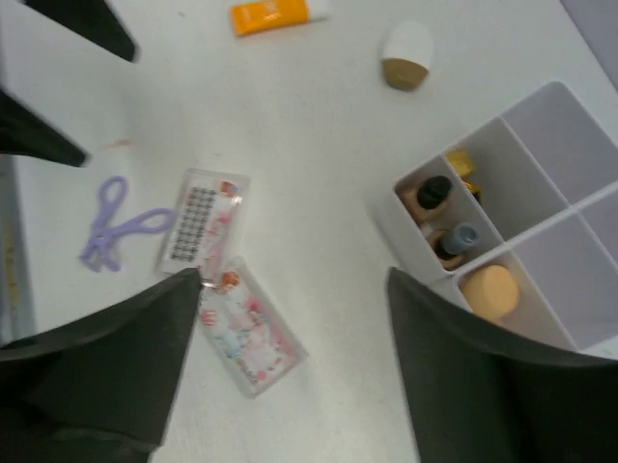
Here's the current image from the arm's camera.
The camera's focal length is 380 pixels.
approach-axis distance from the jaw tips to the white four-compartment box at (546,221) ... 11.6 cm
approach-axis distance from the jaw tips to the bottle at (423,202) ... 14.5 cm
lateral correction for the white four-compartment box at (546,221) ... 19.2 cm right
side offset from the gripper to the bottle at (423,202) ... 10.2 cm right
